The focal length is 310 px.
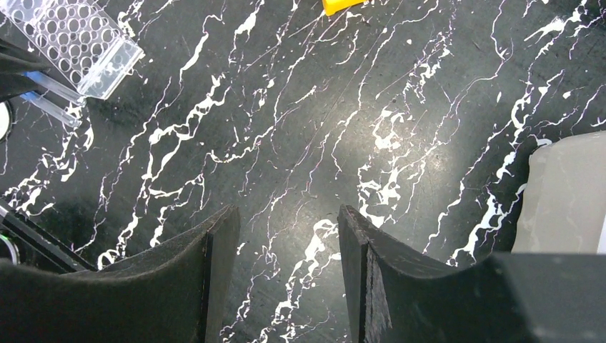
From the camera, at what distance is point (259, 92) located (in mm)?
334

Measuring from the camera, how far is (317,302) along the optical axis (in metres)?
0.342

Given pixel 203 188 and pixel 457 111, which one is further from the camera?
pixel 203 188

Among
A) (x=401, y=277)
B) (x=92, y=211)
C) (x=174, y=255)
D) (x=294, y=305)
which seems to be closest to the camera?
(x=401, y=277)

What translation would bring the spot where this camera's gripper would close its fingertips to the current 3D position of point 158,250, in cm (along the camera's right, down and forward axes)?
(-3.4, 0.4, -6.0)

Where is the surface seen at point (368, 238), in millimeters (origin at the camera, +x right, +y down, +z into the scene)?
(20, 20, 96)

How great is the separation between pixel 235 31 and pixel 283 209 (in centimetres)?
20.0

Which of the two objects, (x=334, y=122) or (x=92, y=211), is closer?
(x=334, y=122)

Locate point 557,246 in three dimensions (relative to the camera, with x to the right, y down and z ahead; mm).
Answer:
(180, 51, 217)

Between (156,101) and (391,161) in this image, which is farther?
(156,101)

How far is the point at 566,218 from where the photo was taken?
0.693 feet

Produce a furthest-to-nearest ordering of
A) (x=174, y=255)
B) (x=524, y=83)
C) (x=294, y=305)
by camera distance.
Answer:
1. (x=294, y=305)
2. (x=524, y=83)
3. (x=174, y=255)

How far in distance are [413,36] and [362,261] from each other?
0.942 ft

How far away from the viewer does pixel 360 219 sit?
0.117 meters

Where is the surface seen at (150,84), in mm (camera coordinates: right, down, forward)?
(-175, -103, 352)

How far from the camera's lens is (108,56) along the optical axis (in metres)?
0.325

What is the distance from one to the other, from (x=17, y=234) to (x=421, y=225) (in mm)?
492

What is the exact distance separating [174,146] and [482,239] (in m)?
0.345

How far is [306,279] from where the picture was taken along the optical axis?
34.1 centimetres

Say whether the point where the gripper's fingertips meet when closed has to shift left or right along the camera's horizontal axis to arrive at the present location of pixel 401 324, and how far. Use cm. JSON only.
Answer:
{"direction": "right", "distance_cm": 2.7}

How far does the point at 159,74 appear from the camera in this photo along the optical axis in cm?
34.9

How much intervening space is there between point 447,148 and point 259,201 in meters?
0.204

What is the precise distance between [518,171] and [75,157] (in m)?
0.494

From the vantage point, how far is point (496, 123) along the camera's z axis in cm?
30.1

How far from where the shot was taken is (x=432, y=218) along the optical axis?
317 millimetres

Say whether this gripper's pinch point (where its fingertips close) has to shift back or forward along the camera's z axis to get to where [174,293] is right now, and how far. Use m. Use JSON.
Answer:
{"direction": "back", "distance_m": 0.078}

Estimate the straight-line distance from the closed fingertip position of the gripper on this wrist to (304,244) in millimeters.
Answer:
199
